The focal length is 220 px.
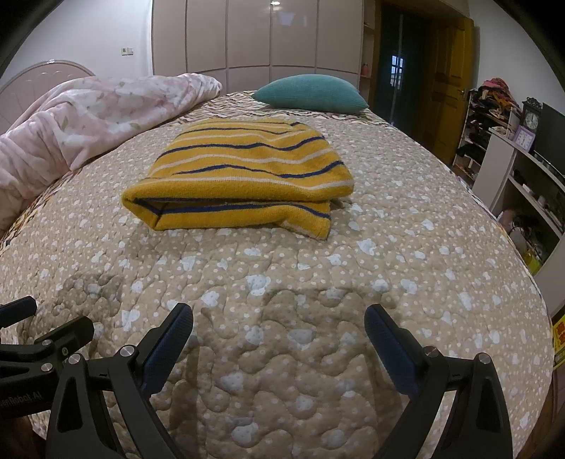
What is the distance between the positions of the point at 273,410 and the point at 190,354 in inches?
2.28

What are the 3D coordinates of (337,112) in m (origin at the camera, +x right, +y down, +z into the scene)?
(0.213, -0.475, 0.667)

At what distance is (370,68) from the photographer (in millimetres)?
1808

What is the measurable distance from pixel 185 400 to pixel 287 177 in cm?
19.2

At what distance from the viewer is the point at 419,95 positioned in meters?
2.028

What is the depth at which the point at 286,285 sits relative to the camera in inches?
5.86

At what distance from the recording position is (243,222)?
18.1 cm

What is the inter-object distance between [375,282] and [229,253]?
11.4 centimetres

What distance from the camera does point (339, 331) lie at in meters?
0.123

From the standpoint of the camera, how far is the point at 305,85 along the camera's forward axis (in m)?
0.632

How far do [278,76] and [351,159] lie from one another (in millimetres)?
1973

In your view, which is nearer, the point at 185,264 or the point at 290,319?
the point at 290,319

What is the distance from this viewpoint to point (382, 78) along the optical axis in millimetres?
2079

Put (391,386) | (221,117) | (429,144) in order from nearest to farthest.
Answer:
(391,386) → (221,117) → (429,144)

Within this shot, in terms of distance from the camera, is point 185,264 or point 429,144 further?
point 429,144

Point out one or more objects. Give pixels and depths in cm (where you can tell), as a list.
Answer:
- quilted bed cover (283, 282): 15.0 cm
- teal pillow (311, 94): 63.2 cm
- clock (524, 137)

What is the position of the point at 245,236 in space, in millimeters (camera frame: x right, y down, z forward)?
(-28, -5, 181)

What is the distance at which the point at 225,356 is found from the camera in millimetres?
111
